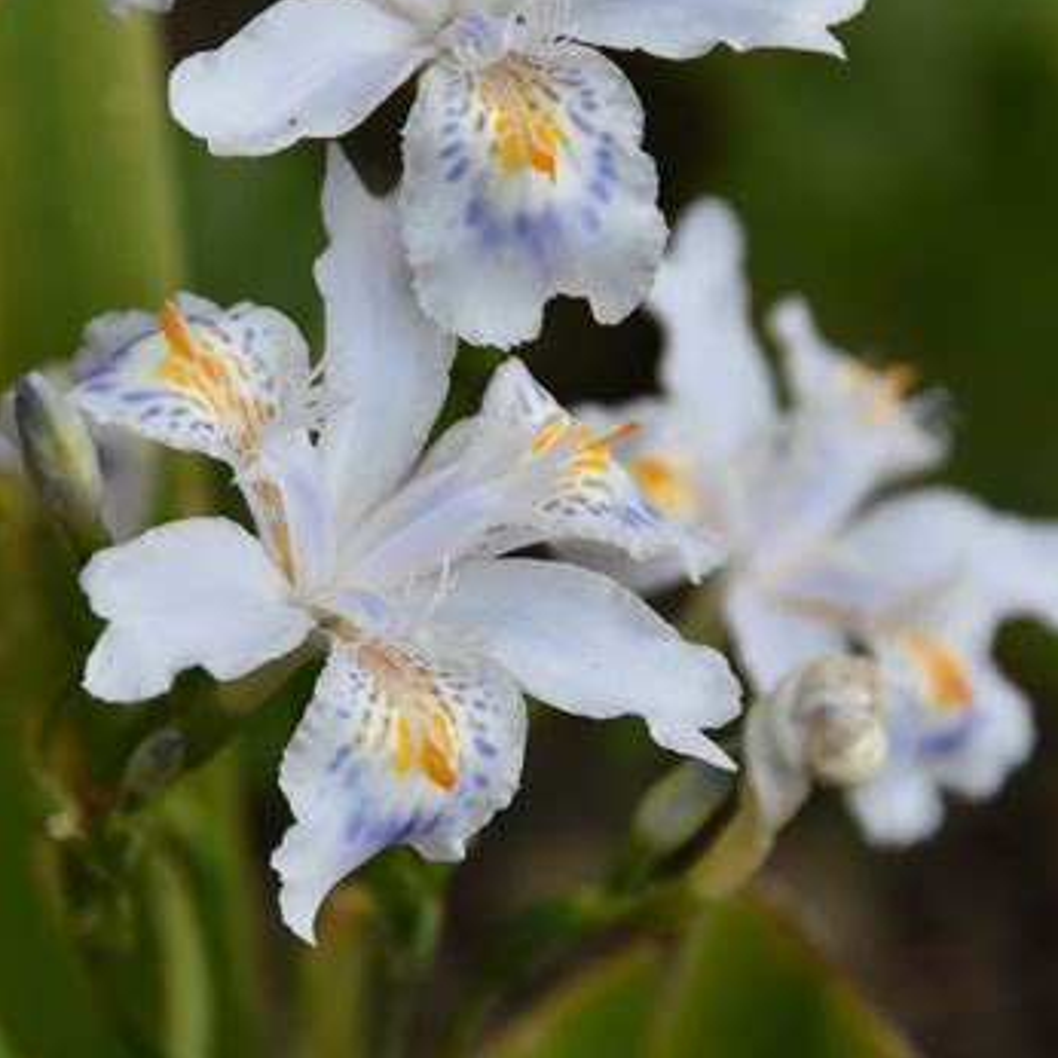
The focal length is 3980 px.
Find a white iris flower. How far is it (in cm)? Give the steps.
Pixel: (383, 558)
Opposite edges: (175, 301), (707, 759)
Span in the image = sqrt((707 - 175)^2 + (759 - 301)^2) = 702 px
True span ≈ 4.8 cm
Depth = focal length * true span / span in the image = 3980 * 4.8 / 702 = 27.2 cm
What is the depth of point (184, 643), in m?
0.264
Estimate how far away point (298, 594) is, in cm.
27.7
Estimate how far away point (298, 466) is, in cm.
27.4
